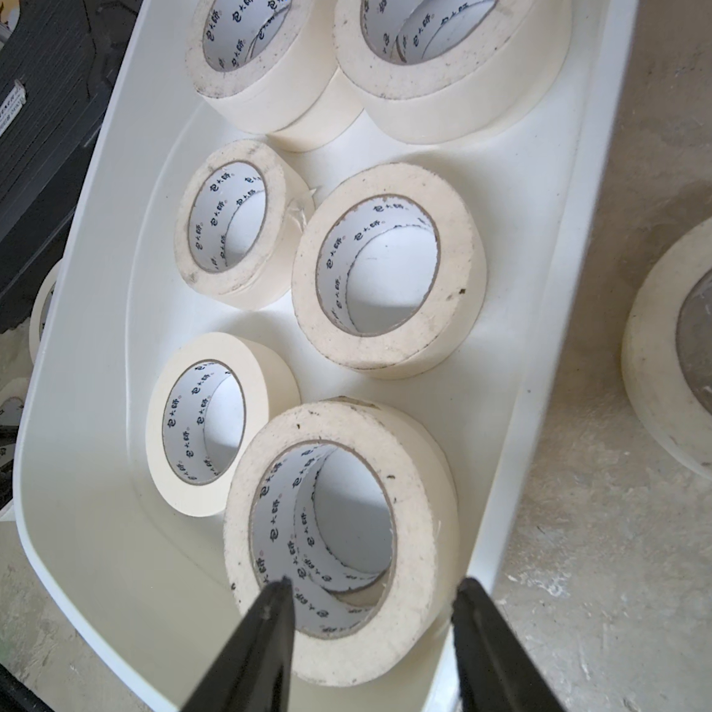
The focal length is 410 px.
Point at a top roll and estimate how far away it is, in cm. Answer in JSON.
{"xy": [450, 67], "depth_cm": 19.8}
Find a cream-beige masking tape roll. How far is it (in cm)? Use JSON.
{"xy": [352, 641], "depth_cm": 17.5}
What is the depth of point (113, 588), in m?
0.258
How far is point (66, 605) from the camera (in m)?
0.240
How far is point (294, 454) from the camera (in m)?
0.212
